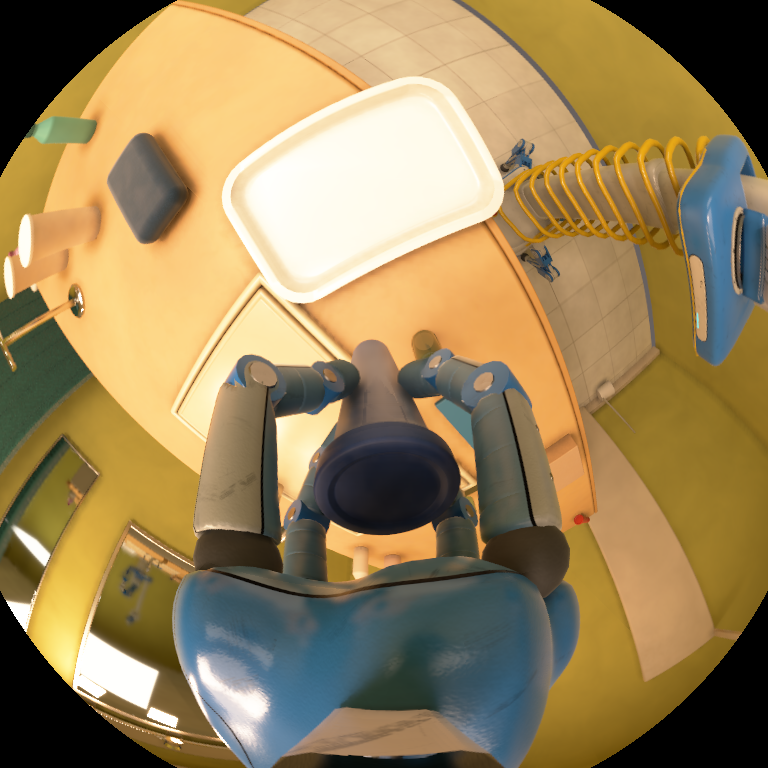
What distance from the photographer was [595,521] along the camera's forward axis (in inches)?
42.47

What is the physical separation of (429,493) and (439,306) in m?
0.36

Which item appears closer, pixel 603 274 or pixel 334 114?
pixel 334 114

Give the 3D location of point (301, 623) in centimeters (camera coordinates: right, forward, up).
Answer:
(-1.2, 2.5, -3.4)

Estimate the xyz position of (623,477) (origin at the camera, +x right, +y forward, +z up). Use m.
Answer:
(1.521, 1.100, -0.594)

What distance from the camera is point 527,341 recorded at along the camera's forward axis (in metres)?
0.43

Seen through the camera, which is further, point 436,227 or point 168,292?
point 168,292

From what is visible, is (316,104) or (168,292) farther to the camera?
(168,292)

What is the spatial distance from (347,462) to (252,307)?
15.47 inches

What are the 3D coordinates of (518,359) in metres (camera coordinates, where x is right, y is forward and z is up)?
(0.255, 0.452, 0.046)

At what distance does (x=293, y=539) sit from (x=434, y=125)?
0.48 meters

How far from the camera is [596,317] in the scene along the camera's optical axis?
130.0 centimetres

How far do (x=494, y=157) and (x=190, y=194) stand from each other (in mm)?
1321

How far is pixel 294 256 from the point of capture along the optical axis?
0.35 m

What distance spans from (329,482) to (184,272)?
0.49m

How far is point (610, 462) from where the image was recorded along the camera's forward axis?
4.054 ft

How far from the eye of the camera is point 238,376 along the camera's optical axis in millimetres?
63

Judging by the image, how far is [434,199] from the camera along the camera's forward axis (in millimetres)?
308

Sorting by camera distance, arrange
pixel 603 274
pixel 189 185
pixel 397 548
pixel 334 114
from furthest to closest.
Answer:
pixel 603 274
pixel 397 548
pixel 189 185
pixel 334 114

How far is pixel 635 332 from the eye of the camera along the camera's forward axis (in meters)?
1.34

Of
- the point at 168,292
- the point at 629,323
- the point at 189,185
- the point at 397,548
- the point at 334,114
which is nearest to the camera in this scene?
the point at 334,114

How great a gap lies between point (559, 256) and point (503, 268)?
1.22 m

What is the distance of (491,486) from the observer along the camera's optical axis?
0.05 m
